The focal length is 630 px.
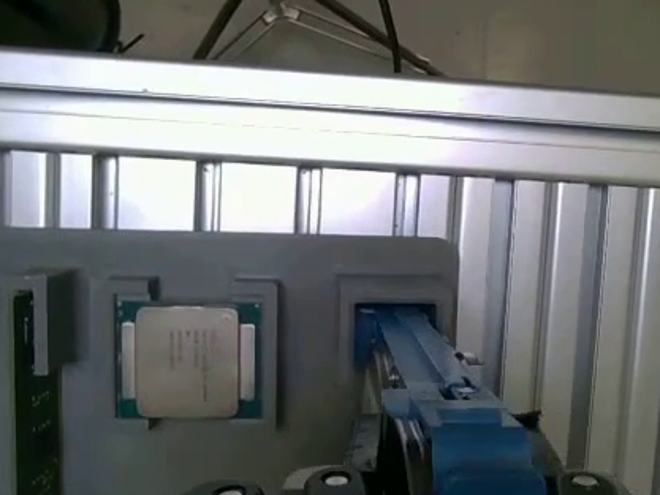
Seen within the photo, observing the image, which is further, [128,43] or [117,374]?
[128,43]

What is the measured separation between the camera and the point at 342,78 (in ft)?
0.834

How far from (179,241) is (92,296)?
0.127ft

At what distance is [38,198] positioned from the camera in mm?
257

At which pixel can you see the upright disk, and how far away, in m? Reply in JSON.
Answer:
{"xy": [413, 337], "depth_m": 0.203}

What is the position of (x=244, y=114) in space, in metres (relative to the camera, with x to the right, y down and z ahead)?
(-0.034, -0.053, 0.256)

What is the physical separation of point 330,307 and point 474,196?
7.5 cm

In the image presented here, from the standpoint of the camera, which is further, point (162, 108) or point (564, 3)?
point (564, 3)

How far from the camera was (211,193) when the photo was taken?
259 mm

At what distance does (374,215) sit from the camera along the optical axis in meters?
0.257

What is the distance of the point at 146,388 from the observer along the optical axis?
24.1 centimetres

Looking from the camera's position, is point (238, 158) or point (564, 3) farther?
point (564, 3)

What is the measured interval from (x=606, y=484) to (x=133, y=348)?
0.593 feet

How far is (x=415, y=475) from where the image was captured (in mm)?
118

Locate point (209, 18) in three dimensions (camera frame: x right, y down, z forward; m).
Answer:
(-0.193, -0.371, 1.034)

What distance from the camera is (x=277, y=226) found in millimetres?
258

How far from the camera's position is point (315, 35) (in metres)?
0.983

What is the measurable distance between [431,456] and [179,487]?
17.0 cm
